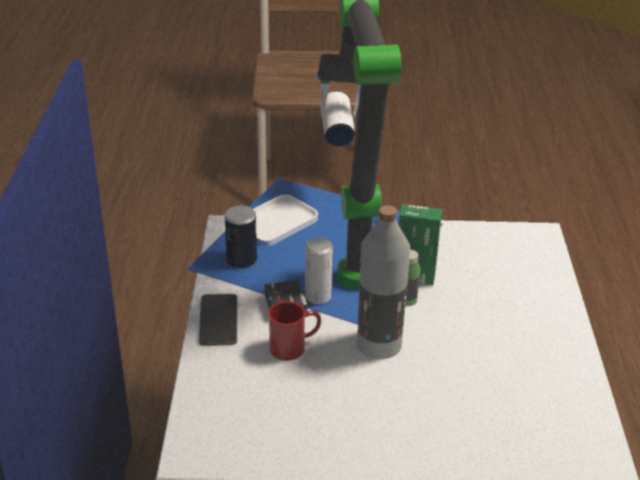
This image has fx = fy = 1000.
1. What's the camera depth reading for pixel (x=464, y=294)?
206cm.
2. Compute the norm of the vector from the can located at (x=241, y=237) to the tray located at (x=282, y=219).
22cm.
3. Estimate the distance from the camera to pixel (x=406, y=227).
201cm.
4. how far is the box located at (x=422, y=237) from pixel (x=72, y=109) in real life
75cm.
5. Camera-to-box located at (x=422, y=237) range?
201cm.
6. I want to know how far the can located at (x=241, y=237) is from the camera.
206cm.
